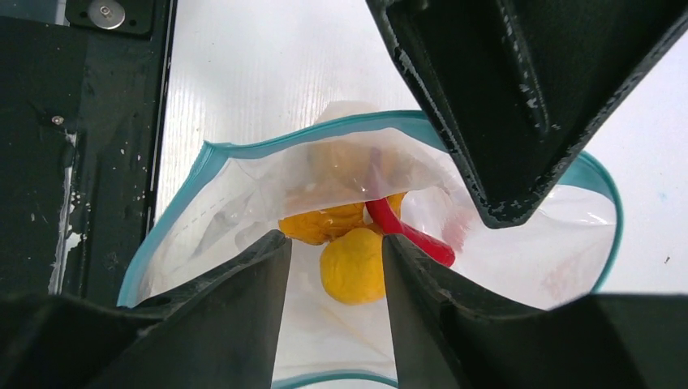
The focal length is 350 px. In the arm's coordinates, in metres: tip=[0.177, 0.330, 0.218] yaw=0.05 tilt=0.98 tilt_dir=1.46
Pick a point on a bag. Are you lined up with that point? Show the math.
Bag: pixel (514, 255)
Where the gripper would land, going straight down: (289, 229)
Gap right in the picture ≈ 0.260 m
Gap up in the picture ≈ -0.030 m
Picture right, in the arm's axes = (cos(yaw), sin(yaw)) = (cos(0.05), sin(0.05)) = (0.999, 0.050)
Picture up, in the arm's axes = (-sin(yaw), cos(yaw)) = (-0.050, 0.999)
Move = gap right × picture right + gap up × picture up = 0.260 × (0.999, 0.050) + (-0.030) × (-0.050, 0.999) = (0.261, -0.017) m
Goal = tip + move = (0.177, 0.330) + (0.261, -0.017) = (0.438, 0.313) m
Length of the move = √(0.261² + (-0.017)²) = 0.262 m
Lined up (within 0.02 m)? 0.262 ≥ 0.02, so no
